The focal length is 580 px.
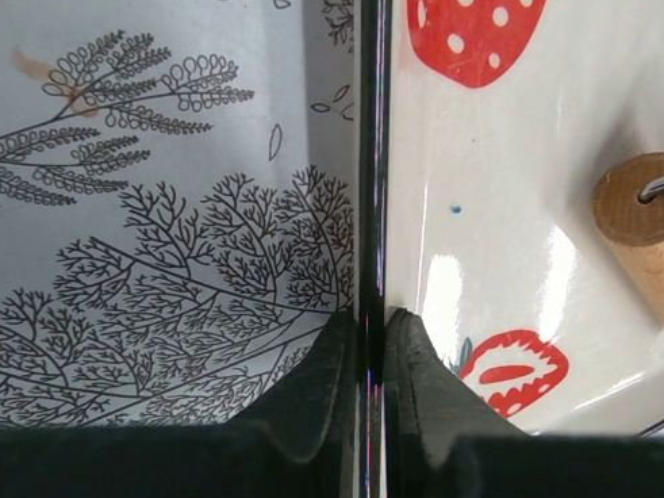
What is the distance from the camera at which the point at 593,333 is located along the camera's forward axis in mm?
206

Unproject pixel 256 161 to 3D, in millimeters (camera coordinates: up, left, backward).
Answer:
(18, 15, -119)

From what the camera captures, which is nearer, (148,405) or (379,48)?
(379,48)

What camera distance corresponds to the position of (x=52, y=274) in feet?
0.37

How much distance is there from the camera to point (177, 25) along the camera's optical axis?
0.331 ft

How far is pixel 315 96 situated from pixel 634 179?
0.10 meters

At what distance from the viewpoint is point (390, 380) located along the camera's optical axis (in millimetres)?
95

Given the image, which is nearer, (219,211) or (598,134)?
(219,211)

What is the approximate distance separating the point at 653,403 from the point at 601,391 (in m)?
0.05

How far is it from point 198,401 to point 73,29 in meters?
0.09

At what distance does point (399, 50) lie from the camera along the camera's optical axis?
11.9cm

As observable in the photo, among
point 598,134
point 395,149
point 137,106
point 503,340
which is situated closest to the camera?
point 137,106

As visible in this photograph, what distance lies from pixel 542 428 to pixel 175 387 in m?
0.15

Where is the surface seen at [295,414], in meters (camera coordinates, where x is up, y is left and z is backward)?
(-0.023, 0.005, -0.081)

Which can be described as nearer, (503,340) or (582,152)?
(582,152)

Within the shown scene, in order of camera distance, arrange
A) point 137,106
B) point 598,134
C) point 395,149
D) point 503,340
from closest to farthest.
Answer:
point 137,106 < point 395,149 < point 598,134 < point 503,340

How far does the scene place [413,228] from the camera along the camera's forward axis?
0.14 metres

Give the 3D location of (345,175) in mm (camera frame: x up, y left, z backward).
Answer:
(16, -3, -130)

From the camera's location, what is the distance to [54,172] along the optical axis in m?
0.10

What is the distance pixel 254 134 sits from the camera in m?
0.12

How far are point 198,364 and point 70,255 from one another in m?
0.04

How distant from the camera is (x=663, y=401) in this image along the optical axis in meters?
0.26

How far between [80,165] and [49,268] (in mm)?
21
